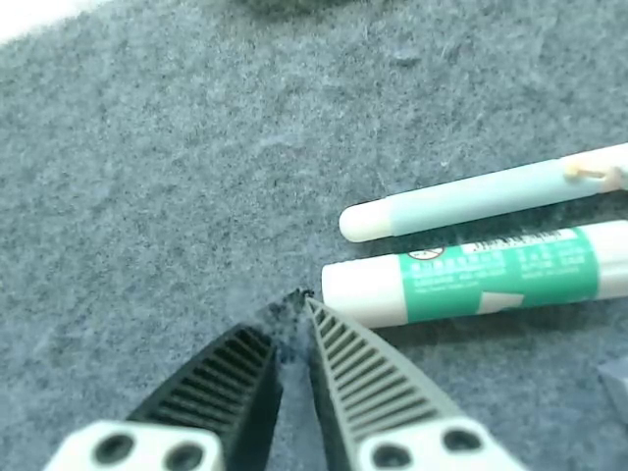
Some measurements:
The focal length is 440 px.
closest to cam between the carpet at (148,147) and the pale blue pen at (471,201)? Going with the pale blue pen.
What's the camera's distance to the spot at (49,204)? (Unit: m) 0.161 m.
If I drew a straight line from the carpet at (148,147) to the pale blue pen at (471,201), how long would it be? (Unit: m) I'd say 0.109 m.
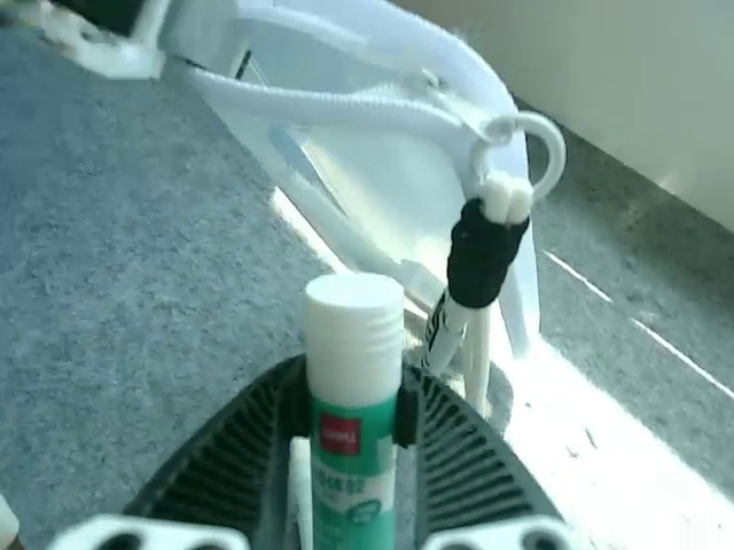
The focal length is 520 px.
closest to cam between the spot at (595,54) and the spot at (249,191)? Going with the spot at (249,191).
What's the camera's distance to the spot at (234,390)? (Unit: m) 0.273 m.
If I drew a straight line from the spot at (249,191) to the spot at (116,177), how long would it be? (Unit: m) I'd say 0.089 m.
